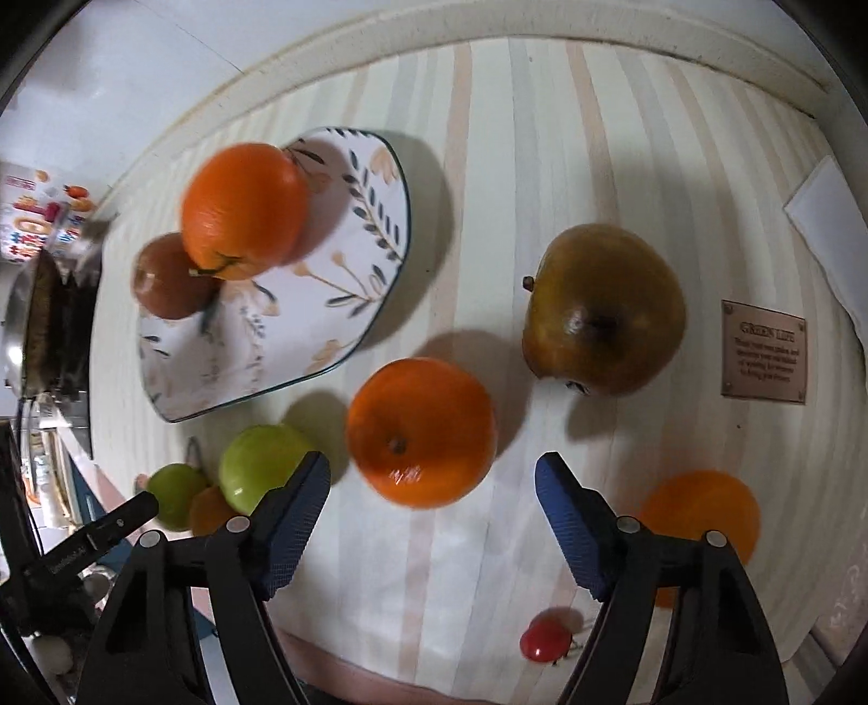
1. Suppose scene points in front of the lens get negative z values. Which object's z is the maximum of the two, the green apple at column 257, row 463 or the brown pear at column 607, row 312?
the brown pear
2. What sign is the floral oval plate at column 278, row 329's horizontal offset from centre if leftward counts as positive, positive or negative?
positive
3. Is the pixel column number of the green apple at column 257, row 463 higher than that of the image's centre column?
no
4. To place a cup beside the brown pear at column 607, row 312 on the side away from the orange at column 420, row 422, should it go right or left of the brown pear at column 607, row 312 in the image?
right
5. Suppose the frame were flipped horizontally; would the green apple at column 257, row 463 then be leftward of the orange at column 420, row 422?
no
